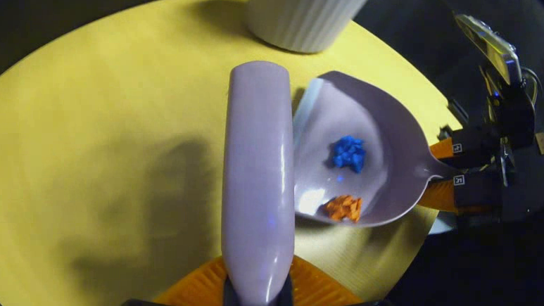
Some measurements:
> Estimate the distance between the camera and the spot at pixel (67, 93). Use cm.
20.2 centimeters.
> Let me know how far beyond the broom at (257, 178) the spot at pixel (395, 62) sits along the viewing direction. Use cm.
31.0 centimeters.
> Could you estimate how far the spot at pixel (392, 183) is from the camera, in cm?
25.4 centimeters.
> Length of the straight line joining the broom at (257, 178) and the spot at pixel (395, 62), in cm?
49.5 centimeters.
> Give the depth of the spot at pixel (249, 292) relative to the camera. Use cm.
9.3 centimeters.
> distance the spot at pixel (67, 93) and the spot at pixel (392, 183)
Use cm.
45.3 centimeters.
